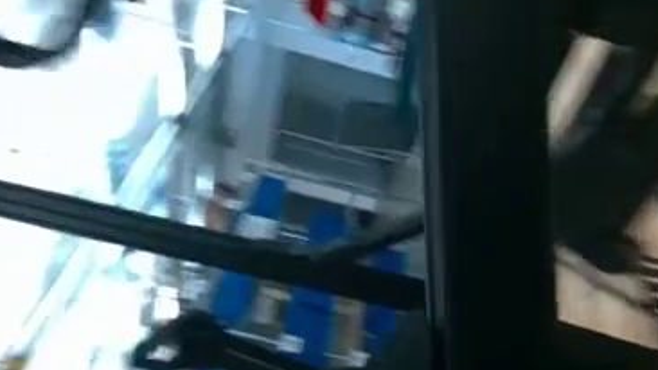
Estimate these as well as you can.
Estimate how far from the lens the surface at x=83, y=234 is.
From where the picture was taken, the surface at x=83, y=234 is about 0.66 m away.
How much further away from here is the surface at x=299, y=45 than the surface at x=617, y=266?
The offset in depth of the surface at x=299, y=45 relative to the surface at x=617, y=266 is 3.15 m.
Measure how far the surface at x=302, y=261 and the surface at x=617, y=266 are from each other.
As the crow flies, the surface at x=302, y=261 to the surface at x=617, y=266 is 0.33 m.
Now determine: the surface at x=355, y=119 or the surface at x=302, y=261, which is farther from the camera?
In terms of distance to the camera, between the surface at x=355, y=119 and the surface at x=302, y=261 the larger belongs to the surface at x=355, y=119.
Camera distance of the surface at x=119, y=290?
The surface at x=119, y=290 lies at roughly 3.60 m from the camera.
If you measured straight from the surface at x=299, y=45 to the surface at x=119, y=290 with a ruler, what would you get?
Taking depth into account, the surface at x=299, y=45 and the surface at x=119, y=290 are 1.82 m apart.
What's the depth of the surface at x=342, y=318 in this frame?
The surface at x=342, y=318 is at a depth of 3.64 m.
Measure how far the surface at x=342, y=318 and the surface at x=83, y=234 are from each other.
Measured point to point, the surface at x=342, y=318 and the surface at x=83, y=234 are 3.11 m apart.
